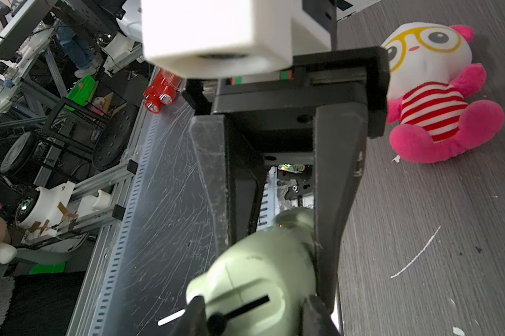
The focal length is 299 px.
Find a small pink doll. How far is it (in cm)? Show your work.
Location: (432, 95)
Edges: (440, 25), (448, 159)
Size in the image = √((448 − 440)² + (159 − 25)²) = 134 px
True size ≈ 16.0 cm
Distance from the camera = focal length × true size ÷ size in the image = 299 × 16.0 ÷ 134 = 35.7 cm
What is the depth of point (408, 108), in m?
0.363
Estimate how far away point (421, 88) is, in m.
0.358
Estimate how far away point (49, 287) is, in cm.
81.4
